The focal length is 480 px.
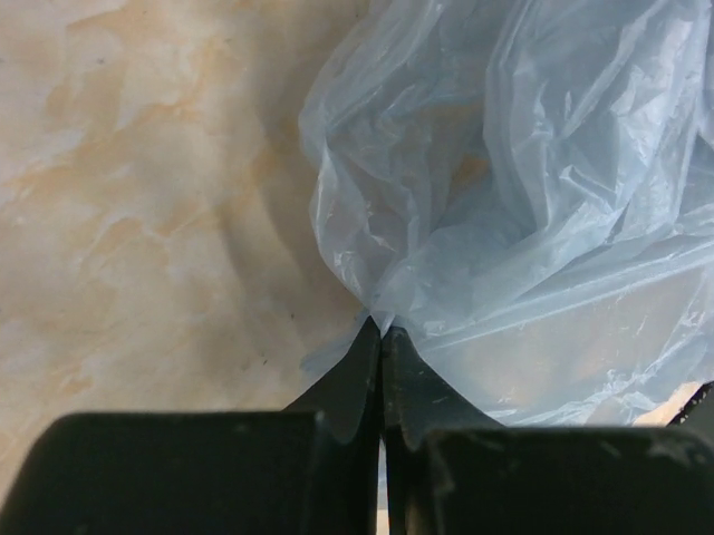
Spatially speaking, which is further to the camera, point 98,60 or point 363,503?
point 98,60

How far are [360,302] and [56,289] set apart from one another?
98mm

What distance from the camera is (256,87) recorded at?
0.16 meters

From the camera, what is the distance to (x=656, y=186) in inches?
6.65

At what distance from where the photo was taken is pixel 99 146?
0.461ft

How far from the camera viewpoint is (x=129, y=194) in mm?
145

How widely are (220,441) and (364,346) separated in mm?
85

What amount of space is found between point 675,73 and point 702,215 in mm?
54

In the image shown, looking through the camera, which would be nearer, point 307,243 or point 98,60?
point 98,60

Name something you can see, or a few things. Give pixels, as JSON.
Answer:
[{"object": "film", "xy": [572, 180]}]

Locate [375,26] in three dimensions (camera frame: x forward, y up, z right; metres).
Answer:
(0.172, 0.087, 0.007)

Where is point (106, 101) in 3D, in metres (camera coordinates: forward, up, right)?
(0.140, 0.047, -0.071)

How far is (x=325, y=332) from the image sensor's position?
0.18 metres

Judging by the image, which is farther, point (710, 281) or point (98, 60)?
point (710, 281)

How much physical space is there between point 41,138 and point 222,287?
0.06 metres

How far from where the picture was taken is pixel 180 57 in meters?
0.15

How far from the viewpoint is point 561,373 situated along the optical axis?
187 millimetres

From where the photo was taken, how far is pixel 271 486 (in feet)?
0.10
